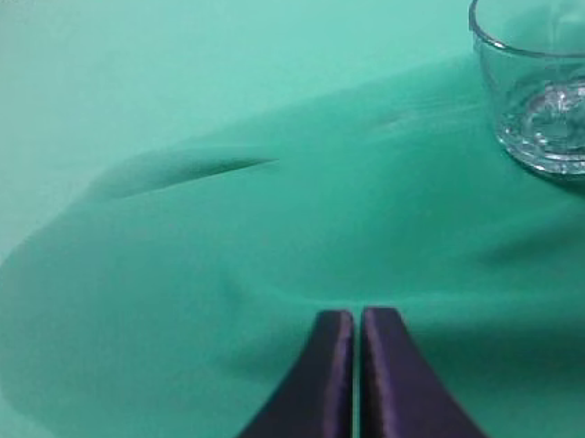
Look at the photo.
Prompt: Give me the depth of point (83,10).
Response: 588 millimetres.

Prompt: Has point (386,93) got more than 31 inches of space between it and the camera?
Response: No.

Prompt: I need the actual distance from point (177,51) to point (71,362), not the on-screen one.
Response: 267 millimetres.

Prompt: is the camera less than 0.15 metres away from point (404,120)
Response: No.

